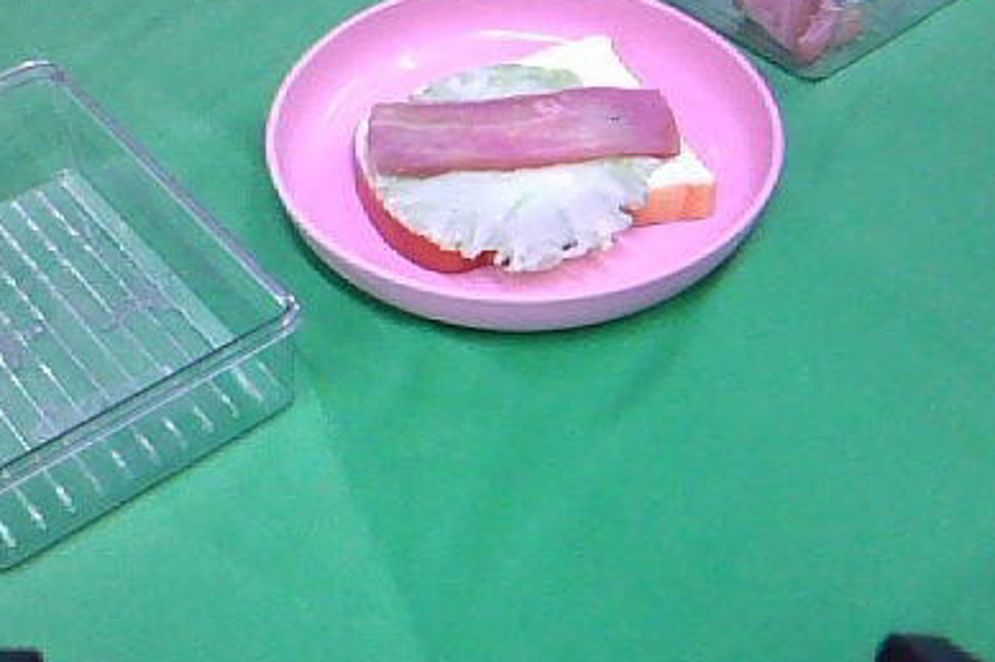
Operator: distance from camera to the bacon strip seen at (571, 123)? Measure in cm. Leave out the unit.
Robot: 51.4
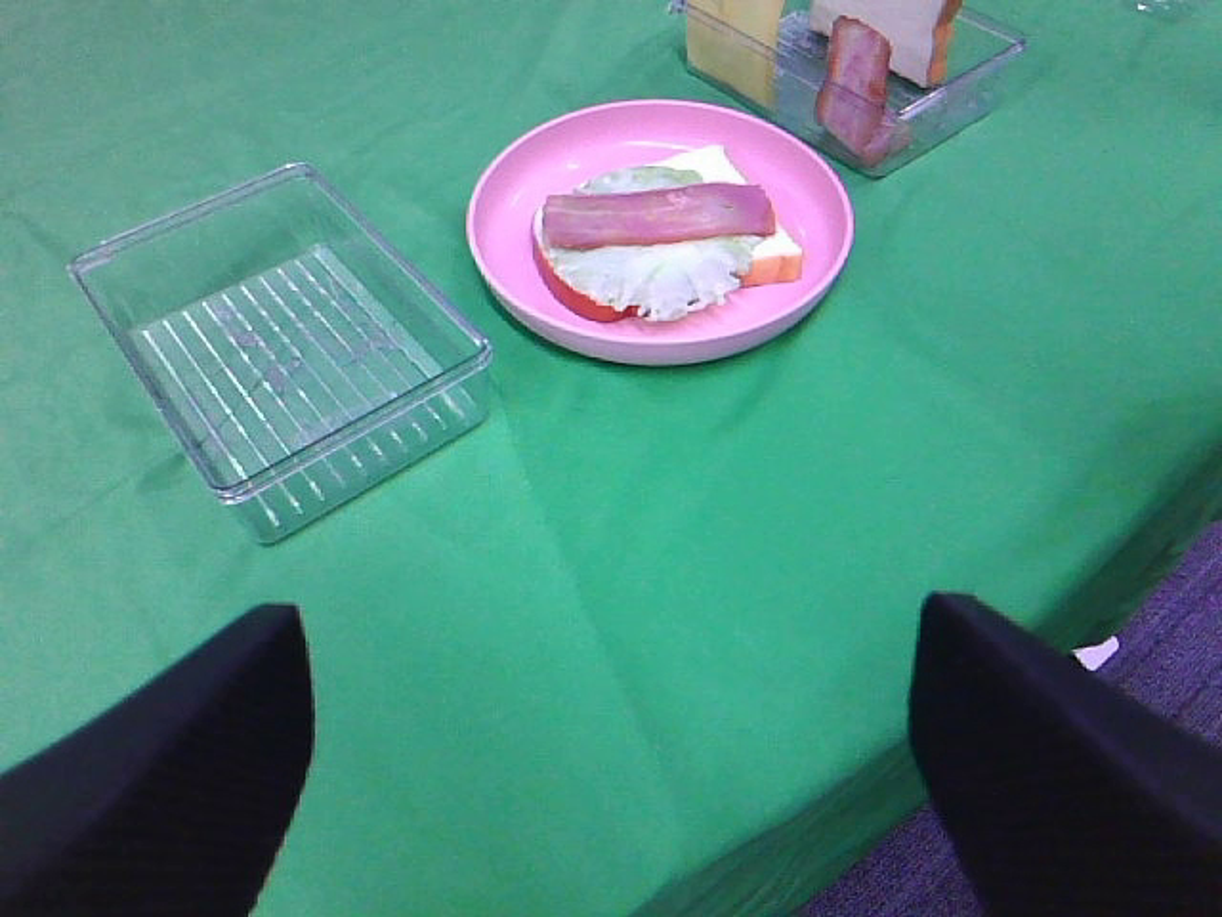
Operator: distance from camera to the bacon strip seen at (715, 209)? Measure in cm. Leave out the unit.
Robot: 51.4
